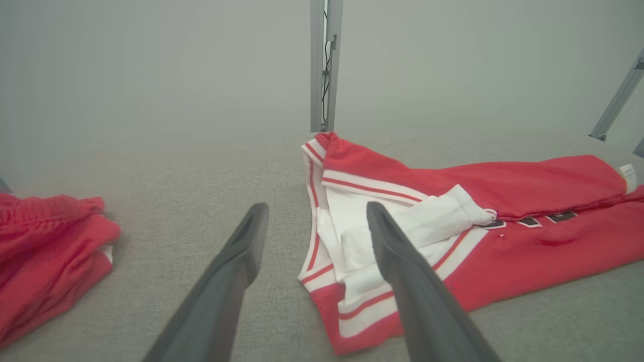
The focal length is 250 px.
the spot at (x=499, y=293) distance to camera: 6.9 inches
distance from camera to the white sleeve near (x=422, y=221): 7.6 inches
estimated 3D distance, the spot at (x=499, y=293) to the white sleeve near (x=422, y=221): 2.9 inches
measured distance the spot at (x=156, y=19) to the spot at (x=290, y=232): 24.2 inches
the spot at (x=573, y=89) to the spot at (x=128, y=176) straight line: 45.8 inches
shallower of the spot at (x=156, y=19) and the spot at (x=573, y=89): The spot at (x=156, y=19)
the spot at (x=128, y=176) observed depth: 11.8 inches
